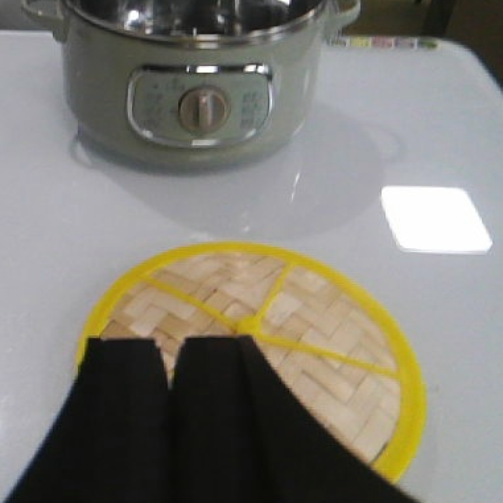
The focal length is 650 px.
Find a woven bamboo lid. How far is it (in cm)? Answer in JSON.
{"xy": [330, 341], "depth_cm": 42.2}
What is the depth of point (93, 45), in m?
0.53
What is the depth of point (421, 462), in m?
0.40
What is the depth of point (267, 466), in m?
0.08
